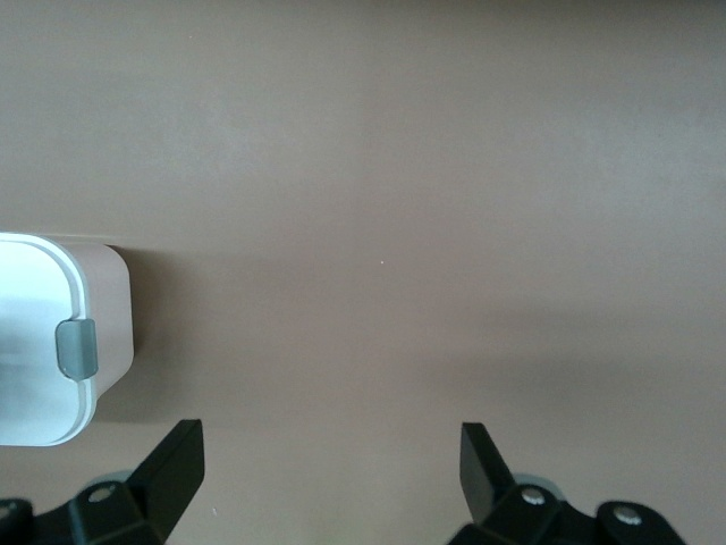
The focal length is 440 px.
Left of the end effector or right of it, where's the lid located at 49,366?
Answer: left
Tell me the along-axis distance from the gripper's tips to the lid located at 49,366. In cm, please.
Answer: 29.4
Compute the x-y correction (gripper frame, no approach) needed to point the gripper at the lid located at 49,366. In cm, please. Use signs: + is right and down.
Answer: (-32.2, 7.2)
